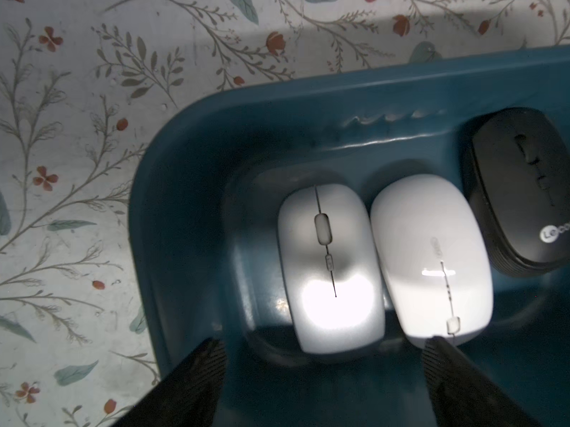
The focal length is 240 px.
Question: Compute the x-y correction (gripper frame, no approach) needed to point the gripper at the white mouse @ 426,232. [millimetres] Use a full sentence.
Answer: To face the white mouse @ 426,232 head-on, the hand should translate 58 millimeters to the right and 21 millimeters up.

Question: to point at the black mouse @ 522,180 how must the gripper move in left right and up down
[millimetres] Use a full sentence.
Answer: The gripper is lined up with the black mouse @ 522,180 once it moves 113 millimeters to the right and 43 millimeters up.

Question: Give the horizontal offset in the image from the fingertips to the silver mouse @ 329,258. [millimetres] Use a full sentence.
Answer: With respect to the gripper tips, the lateral displacement of the silver mouse @ 329,258 is 5 millimeters to the right.

